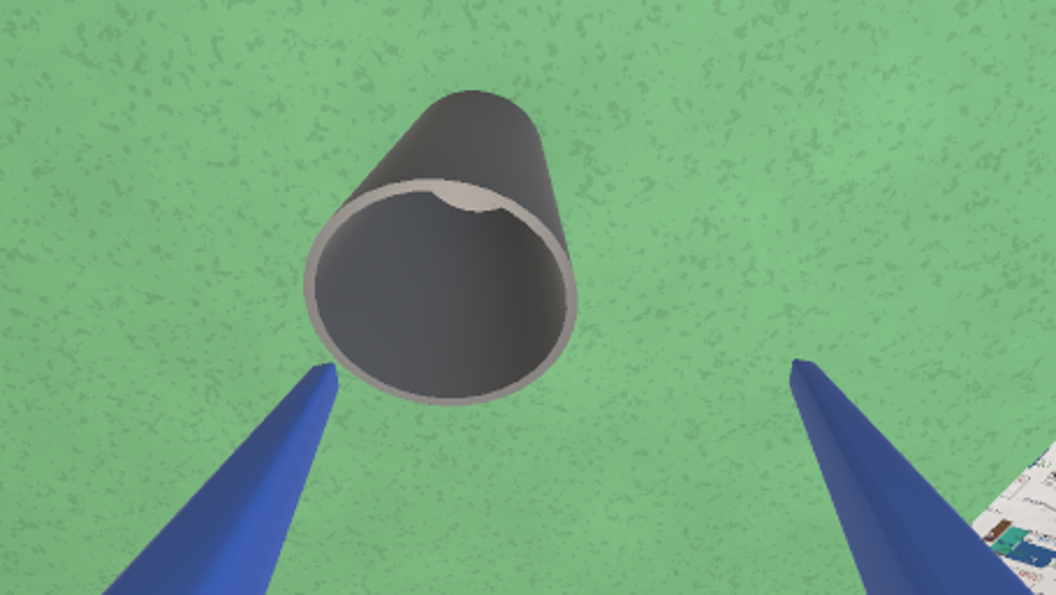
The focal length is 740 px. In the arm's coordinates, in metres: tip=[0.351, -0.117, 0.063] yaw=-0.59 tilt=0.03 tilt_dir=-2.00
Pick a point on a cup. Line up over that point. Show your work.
Cup: pixel (448, 260)
Going straight down, the gripper lands at: (560, 103)
Error right in the picture: about -0.042 m
Error up in the picture: about -0.046 m
Picture right, in the arm's axes = (cos(yaw), sin(yaw)) = (cos(-0.59), sin(-0.59)) = (0.831, -0.556)
Picture up, in the arm's axes = (-sin(yaw), cos(yaw)) = (0.556, 0.831)
Move = error right * picture right + error up * picture up = -0.042 * (0.831, -0.556) + (-0.046) * (0.556, 0.831) = (-0.060, -0.015) m
Goal = tip + move = (0.351, -0.117) + (-0.060, -0.015) = (0.291, -0.132) m
Length of the move = sqrt((-0.060)^2 + (-0.015)^2) = 0.062 m
Lined up already (within 0.02 m)? 0.062 >= 0.02, so no
